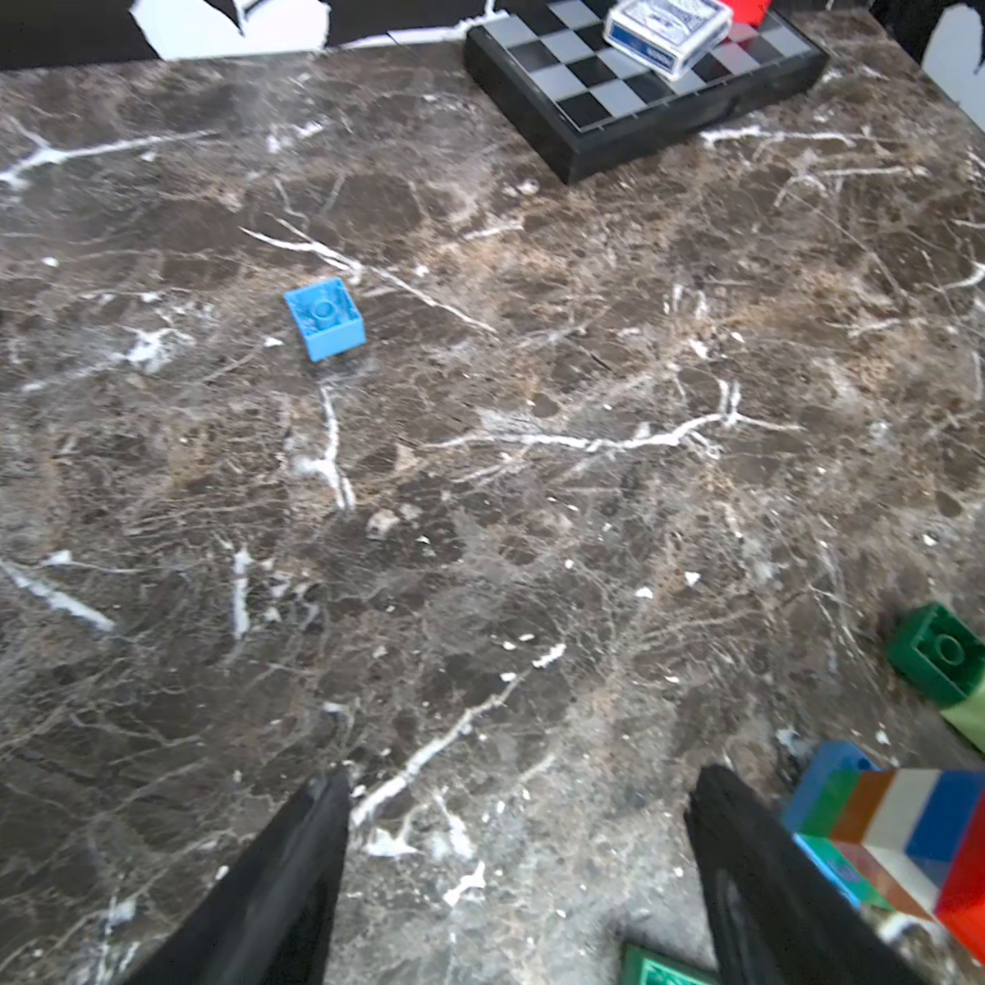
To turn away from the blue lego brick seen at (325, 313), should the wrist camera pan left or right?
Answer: Right.
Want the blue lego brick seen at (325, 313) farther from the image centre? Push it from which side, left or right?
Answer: Right.
